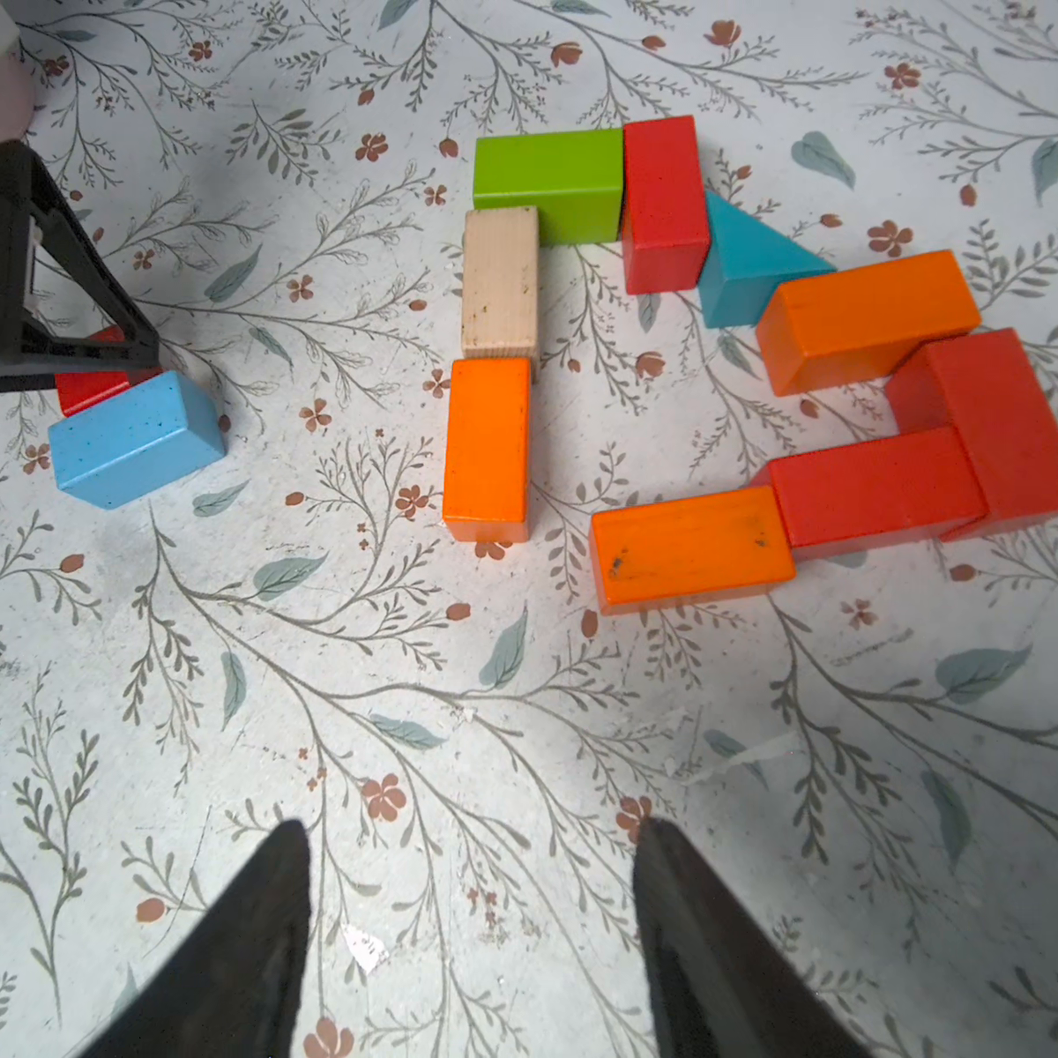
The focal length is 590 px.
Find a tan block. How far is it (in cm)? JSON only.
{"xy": [502, 233], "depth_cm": 23.6}
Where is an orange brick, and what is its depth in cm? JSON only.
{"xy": [485, 487], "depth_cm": 20.8}
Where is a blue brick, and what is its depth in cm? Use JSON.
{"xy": [145, 438], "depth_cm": 23.1}
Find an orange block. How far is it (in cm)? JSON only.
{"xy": [844, 324], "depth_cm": 20.7}
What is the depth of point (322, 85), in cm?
31.0
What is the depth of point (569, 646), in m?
0.217
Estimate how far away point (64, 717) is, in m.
0.234
